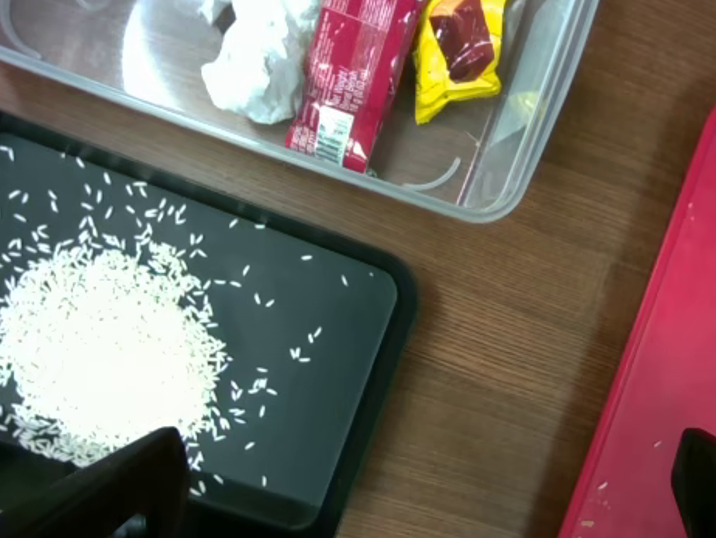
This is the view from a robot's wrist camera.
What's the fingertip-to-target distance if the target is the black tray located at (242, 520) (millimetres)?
251 mm.
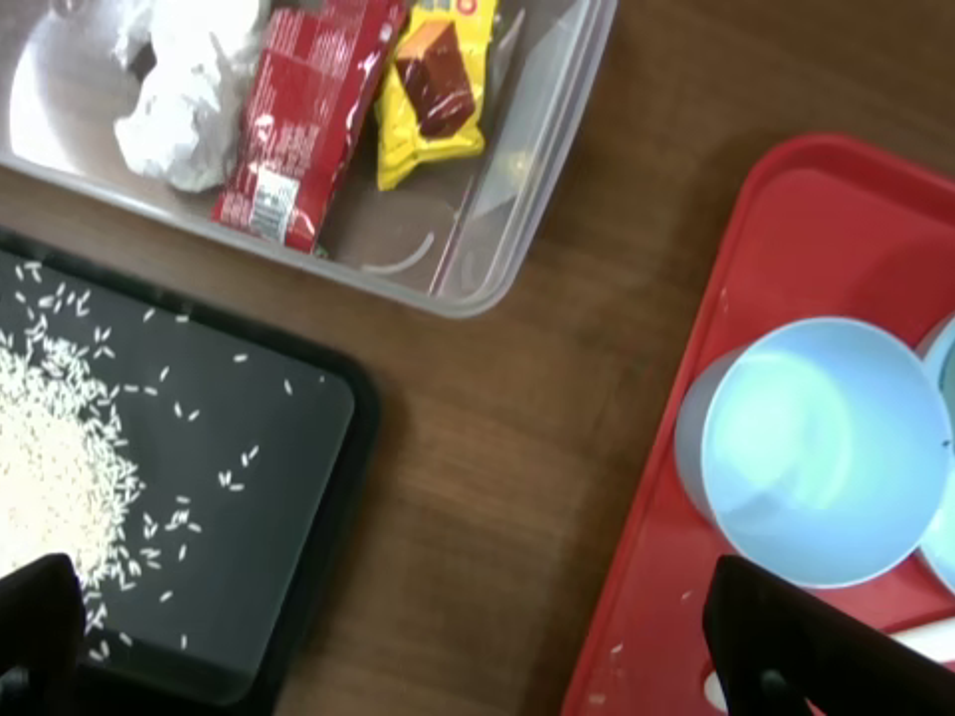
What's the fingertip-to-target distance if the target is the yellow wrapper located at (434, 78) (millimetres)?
228 mm.
